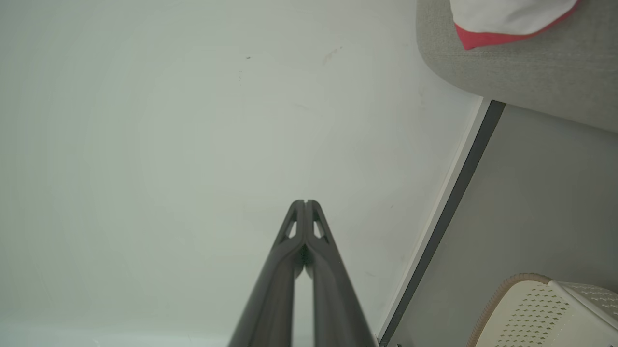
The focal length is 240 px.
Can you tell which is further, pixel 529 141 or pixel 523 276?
pixel 529 141

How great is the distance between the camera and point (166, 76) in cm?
48.3

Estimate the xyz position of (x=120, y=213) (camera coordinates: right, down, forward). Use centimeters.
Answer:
(-51.1, 5.7, 64.0)

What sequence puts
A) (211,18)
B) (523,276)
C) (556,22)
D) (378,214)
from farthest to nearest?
(378,214)
(211,18)
(523,276)
(556,22)

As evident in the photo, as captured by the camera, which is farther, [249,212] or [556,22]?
[249,212]

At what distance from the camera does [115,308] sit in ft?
2.74

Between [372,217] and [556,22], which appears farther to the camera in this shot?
[372,217]

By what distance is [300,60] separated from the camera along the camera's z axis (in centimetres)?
48.0

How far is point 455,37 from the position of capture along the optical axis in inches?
9.87

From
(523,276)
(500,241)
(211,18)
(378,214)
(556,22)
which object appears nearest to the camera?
(556,22)

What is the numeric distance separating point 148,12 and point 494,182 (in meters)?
0.84

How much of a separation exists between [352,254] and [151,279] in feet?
2.19

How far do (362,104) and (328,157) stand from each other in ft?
0.48

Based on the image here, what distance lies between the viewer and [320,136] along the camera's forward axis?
1.840ft

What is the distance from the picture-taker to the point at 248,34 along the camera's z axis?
45.3cm

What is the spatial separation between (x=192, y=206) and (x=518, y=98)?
68.8cm

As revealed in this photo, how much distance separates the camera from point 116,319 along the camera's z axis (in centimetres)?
86.7

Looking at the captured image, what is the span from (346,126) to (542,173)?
415mm

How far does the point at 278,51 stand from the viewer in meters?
0.47

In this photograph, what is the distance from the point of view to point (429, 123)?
0.56 m

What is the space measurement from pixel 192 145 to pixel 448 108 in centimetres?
61.2

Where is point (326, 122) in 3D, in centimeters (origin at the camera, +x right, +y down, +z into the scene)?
(4.8, -16.4, 54.5)

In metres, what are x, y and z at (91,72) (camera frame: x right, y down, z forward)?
(-0.444, -0.251, 0.466)
